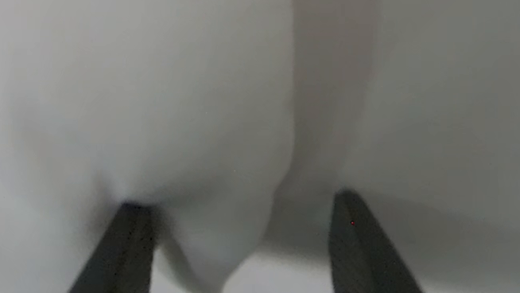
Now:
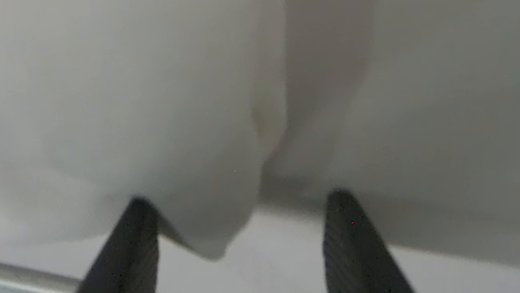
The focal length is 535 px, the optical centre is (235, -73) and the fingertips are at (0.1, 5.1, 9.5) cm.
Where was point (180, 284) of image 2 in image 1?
out of view
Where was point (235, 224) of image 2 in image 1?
[236, 260]
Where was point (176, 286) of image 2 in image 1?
out of view
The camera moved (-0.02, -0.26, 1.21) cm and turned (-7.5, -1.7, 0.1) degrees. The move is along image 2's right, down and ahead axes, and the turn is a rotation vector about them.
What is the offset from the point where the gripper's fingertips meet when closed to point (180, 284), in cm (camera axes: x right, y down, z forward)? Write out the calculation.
In image 1: out of view, so can't triangulate
Depth ≈ 11.7 cm
Right of the camera ≈ -1.2 cm
Down from the camera ≈ 7.3 cm
Offset = (right, down, depth) - fingertips = (-1.2, 7.3, 11.7) - (0.1, 5.1, 9.5) = (-1.3, 2.2, 2.2) cm
Between the fingers? no
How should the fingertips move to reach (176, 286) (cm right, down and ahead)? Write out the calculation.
In image 1: out of view, so can't triangulate
Depth ≈ 11.7 cm
Right of the camera ≈ -1.3 cm
Down from the camera ≈ 7.3 cm
Offset = (right, down, depth) - fingertips = (-1.3, 7.3, 11.7) - (0.1, 5.1, 9.5) = (-1.4, 2.2, 2.2) cm
Between the fingers? no
